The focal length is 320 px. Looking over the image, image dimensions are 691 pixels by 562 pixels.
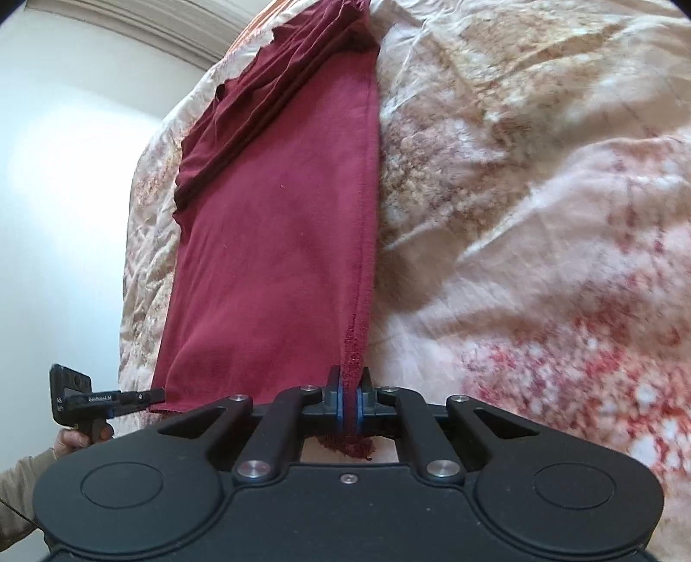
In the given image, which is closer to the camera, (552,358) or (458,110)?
(552,358)

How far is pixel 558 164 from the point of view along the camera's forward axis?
13.1 cm

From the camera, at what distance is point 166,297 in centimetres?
46.9

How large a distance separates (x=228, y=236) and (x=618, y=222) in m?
0.343

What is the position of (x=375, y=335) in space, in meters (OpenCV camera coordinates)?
(0.016, 0.022, 0.194)

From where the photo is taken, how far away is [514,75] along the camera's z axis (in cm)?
14.6

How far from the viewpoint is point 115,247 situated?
134.1 centimetres

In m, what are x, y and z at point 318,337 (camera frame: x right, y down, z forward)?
(-0.018, 0.022, 0.184)

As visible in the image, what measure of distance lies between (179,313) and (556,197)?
0.403 metres

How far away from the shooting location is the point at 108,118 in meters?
1.352

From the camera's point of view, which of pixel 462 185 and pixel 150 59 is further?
pixel 150 59

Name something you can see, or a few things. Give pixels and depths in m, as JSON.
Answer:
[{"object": "shirt", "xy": [276, 241], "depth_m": 0.262}]

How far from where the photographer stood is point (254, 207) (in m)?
0.308

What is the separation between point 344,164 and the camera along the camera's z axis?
21.9 centimetres

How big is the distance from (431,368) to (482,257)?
0.065 meters

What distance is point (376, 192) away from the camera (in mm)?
195

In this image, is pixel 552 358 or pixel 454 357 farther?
pixel 454 357

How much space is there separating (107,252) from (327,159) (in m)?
1.621
